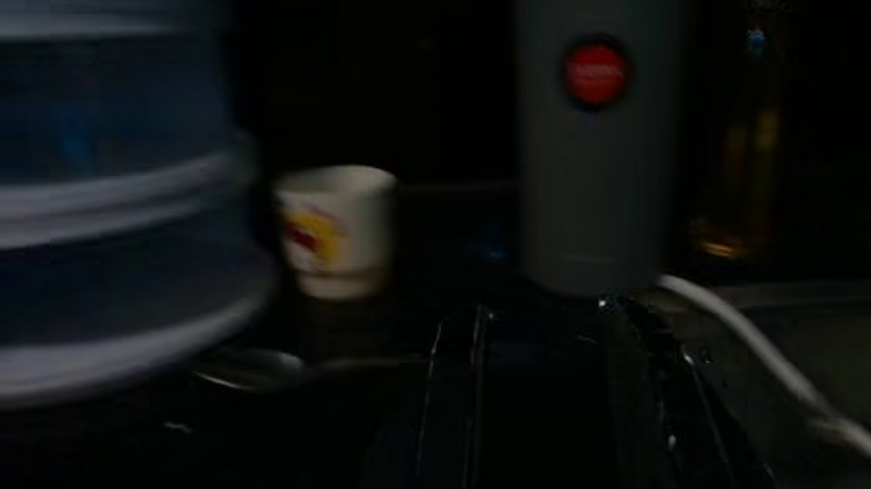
If I'm looking through this camera, how far away is the grey jug, in centimeters? Just the number. -> 41.6
Tell me the width of the white paper cup in the real world. In centimeters, please. Just the number. -> 8.1
Along the viewing direction, how far away is the white paper cup, in centimeters? Just the number. -> 44.8
